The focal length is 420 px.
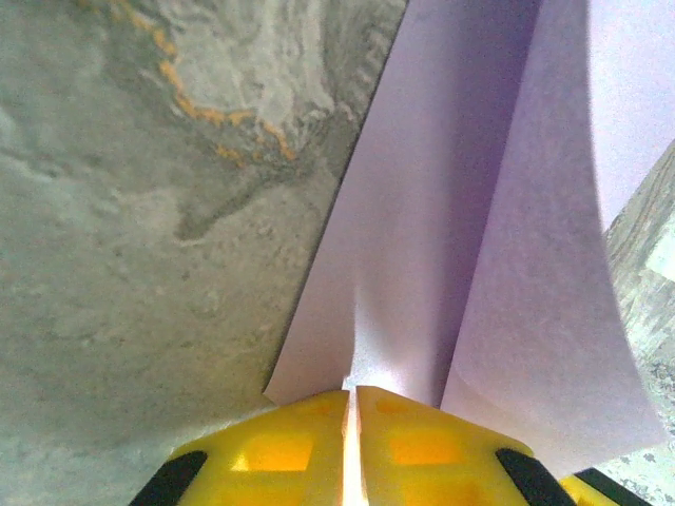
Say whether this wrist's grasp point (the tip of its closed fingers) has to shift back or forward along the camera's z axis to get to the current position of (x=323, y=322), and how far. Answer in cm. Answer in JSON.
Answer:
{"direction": "back", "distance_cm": 2.0}

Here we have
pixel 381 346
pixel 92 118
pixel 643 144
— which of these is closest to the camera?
pixel 92 118

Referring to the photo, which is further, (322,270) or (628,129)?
(628,129)

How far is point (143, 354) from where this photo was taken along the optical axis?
0.05 metres

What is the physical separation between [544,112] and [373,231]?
3.7 centimetres

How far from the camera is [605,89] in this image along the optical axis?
0.289 feet

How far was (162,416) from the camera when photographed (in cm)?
6.2

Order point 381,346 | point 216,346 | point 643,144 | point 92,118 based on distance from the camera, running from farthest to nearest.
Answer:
point 643,144, point 381,346, point 216,346, point 92,118

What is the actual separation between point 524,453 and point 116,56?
0.233 feet

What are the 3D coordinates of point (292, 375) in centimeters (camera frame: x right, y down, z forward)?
(-0.9, 2.2, 7.6)

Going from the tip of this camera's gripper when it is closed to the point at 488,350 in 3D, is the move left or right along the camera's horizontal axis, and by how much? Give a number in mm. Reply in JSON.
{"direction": "right", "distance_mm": 36}

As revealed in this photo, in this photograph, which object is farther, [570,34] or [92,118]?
[570,34]

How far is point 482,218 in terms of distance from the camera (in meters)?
0.09

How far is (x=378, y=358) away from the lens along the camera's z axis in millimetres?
92

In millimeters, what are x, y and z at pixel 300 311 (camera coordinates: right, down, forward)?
(-7, 9, 67)

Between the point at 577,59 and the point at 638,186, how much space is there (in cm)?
9.2

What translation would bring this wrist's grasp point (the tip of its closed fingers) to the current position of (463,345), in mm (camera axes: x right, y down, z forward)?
(32, -10, 20)

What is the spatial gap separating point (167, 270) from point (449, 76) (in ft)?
0.15

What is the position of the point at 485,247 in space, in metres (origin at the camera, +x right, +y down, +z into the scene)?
(0.032, -0.001, 0.093)

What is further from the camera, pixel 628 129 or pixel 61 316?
pixel 628 129

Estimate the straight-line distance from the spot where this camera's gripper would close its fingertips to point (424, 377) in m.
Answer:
0.03

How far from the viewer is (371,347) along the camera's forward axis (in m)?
0.09

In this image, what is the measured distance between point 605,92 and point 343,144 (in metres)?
0.07

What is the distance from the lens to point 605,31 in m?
0.08

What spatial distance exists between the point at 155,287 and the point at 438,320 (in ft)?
0.23

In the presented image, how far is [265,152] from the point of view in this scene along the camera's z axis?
0.157 feet

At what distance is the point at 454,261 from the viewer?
3.50 inches
